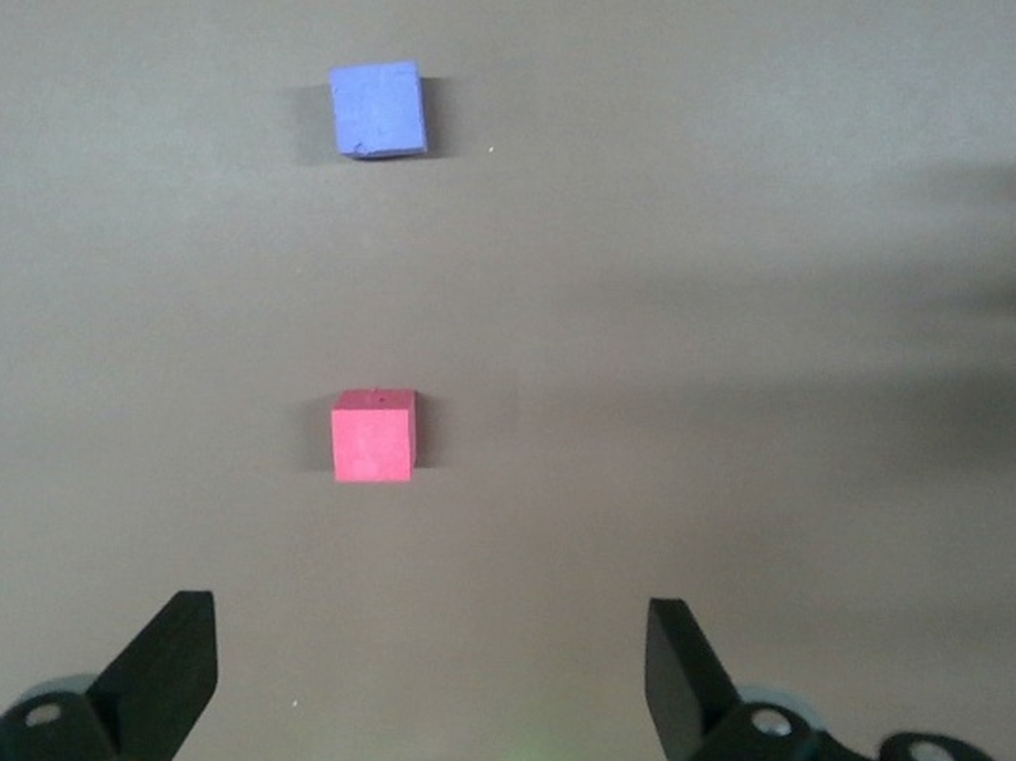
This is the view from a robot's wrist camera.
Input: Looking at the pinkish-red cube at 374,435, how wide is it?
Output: roughly 66 millimetres
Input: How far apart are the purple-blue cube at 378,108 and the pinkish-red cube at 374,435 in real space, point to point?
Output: roughly 242 millimetres
